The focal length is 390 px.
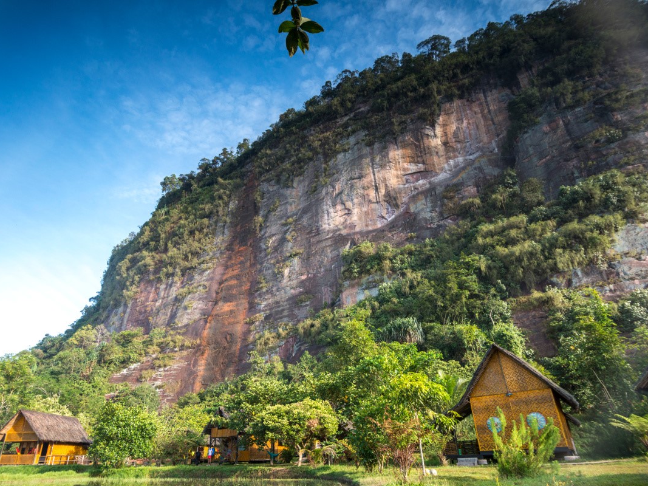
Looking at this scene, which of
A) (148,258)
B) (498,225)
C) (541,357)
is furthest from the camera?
(148,258)

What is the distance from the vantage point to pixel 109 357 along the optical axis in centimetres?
4269

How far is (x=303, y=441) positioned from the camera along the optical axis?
17229mm

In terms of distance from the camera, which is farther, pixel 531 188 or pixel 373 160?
pixel 373 160

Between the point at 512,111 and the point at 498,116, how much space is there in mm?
1806

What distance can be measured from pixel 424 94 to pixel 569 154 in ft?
52.0

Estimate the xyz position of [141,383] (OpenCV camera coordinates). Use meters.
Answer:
(-18.67, 14.32, 39.43)

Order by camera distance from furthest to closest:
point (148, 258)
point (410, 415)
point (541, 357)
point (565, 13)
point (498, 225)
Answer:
1. point (148, 258)
2. point (565, 13)
3. point (498, 225)
4. point (541, 357)
5. point (410, 415)

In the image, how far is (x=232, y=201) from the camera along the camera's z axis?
172ft

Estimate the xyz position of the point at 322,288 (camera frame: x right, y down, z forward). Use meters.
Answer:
(-0.16, 4.53, 38.84)

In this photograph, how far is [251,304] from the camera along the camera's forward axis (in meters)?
42.7

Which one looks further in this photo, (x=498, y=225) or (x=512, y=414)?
(x=498, y=225)

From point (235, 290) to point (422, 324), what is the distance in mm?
24636

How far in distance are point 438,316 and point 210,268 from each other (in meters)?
30.4

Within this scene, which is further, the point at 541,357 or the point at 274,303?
the point at 274,303

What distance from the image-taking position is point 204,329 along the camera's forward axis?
43.2m

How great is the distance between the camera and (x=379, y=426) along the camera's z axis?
35.1 ft

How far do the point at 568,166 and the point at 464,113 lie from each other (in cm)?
1268

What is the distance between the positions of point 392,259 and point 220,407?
19.0m

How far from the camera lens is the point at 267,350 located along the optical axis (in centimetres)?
3740

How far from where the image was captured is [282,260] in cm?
4329

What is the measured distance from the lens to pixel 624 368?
50.4ft

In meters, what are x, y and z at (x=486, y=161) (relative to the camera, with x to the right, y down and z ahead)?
(15.31, -7.69, 37.84)
